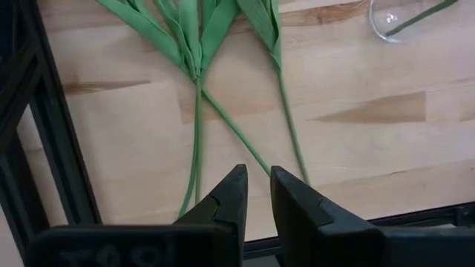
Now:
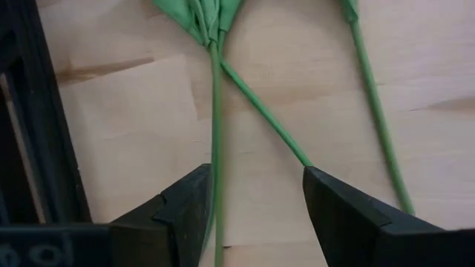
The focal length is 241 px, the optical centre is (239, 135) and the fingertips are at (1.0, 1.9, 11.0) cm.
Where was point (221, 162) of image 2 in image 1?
[198, 152]
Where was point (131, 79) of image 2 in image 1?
[132, 94]
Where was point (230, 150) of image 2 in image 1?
[204, 145]
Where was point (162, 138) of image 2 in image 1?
[155, 136]
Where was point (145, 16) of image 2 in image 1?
[143, 51]
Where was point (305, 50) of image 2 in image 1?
[251, 84]
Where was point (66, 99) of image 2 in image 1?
[72, 105]
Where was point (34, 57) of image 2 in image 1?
[49, 74]
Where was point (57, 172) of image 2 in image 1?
[71, 163]
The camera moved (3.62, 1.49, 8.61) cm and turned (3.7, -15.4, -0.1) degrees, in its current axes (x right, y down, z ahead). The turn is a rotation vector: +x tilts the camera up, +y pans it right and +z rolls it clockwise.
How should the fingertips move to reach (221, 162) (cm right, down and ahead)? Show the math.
Same point in image 1: (198, 152)
Lens distortion: small
Without the rotation = (198, 152) rotated by (-3.7, 15.4, 0.1) degrees = (263, 168)
Parallax in x = 263 - 221 = 42 px
Pixels from centre = 263 - 239 = 24 px
Depth = (focal length * move right - pixels from centre * move ahead) / parallax = (241 * 3.62 - 24 * 8.61) / 42 = (872.42 - 206.64) / 42 = 665.78 / 42 = 15.9 cm
Right of the camera = (x - centre x) * depth / focal length = (221 - 239) * 15.9 / 241 = -1.2 cm
Down from the camera = (y - centre y) * depth / focal length = (162 - 135) * 15.9 / 241 = 1.8 cm
From the fingertips = (right, down, depth) - fingertips = (-1.2, 1.8, 15.9) - (1.0, 1.9, 11.0) = (-2.2, -0.1, 4.9) cm
If I closed now, would that point be between the fingertips? no
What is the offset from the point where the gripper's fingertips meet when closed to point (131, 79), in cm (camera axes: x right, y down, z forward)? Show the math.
Same point in image 1: (132, 94)
Lens distortion: small
Without the rotation = (132, 94) rotated by (-3.7, 15.4, 0.1) degrees = (203, 112)
Parallax in x = 203 - 131 = 72 px
Pixels from centre = 203 - 239 = -36 px
Depth = (focal length * move right - pixels from centre * move ahead) / parallax = (241 * 3.62 - (-36) * 8.61) / 72 = (872.42 - (-309.96)) / 72 = 1182.38 / 72 = 16.4 cm
Right of the camera = (x - centre x) * depth / focal length = (131 - 239) * 16.4 / 241 = -7.3 cm
Down from the camera = (y - centre y) * depth / focal length = (79 - 135) * 16.4 / 241 = -3.8 cm
From the fingertips = (right, down, depth) - fingertips = (-7.3, -3.8, 16.4) - (1.0, 1.9, 11.0) = (-8.3, -5.7, 5.4) cm
If I closed now, would that point be between the fingertips? no
